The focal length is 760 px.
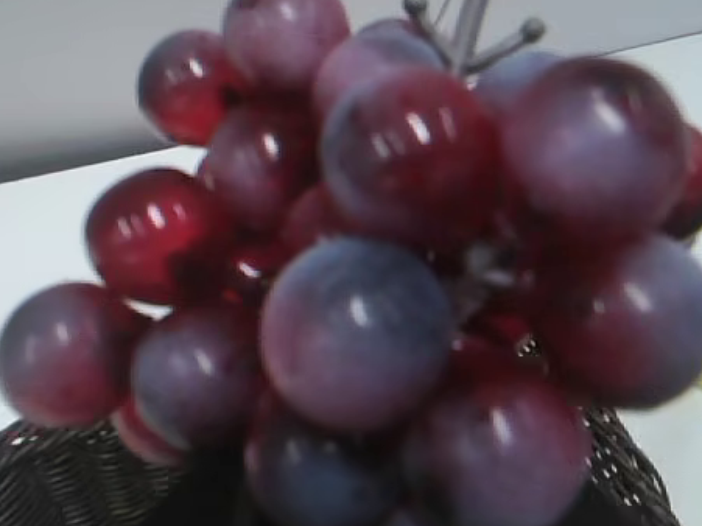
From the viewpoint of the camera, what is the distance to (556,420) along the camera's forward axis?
0.079 metres

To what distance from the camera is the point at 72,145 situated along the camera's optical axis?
0.500 metres

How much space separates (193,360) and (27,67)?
389 mm

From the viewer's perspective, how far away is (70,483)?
329 mm

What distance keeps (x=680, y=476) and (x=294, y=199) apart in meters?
0.448

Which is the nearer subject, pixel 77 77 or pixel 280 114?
pixel 280 114

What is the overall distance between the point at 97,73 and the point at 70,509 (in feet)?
0.814

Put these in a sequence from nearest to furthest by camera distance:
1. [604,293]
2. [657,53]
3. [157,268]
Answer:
[604,293], [157,268], [657,53]

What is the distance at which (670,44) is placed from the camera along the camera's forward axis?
72.1 cm

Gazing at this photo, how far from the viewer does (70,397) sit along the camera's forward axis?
0.332 feet

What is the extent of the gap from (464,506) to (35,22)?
40.1cm

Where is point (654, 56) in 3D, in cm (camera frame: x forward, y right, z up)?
(70.4, 28.3, 19.2)

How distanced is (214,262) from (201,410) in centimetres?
2.2

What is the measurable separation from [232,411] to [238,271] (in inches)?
0.87

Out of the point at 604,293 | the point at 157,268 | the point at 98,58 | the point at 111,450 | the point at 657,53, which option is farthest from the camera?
the point at 657,53

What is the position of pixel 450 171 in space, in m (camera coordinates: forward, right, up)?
(0.080, 0.010, 0.010)

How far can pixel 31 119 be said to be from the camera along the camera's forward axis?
0.464m

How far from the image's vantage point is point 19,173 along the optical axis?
49.9 centimetres

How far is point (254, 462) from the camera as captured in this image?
8.9 centimetres

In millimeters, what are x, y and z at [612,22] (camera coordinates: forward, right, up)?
(661, 229, 211)

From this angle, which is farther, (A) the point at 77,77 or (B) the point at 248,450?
(A) the point at 77,77

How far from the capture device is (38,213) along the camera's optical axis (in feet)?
1.522

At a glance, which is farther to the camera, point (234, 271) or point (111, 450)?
point (111, 450)
